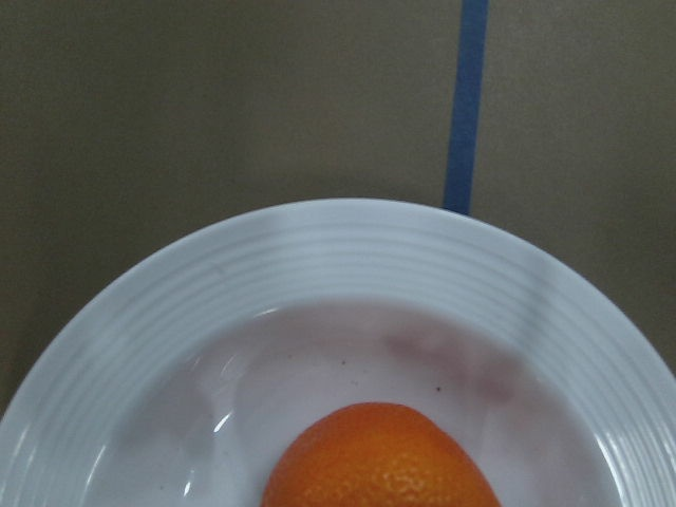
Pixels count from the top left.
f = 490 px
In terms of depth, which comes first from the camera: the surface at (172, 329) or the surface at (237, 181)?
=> the surface at (172, 329)
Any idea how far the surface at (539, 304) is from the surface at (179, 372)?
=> 11cm
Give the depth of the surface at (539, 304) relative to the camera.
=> 15cm
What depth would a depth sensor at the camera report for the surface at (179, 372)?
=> 15cm
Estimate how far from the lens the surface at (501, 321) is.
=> 15cm
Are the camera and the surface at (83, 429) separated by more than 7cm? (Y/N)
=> Y
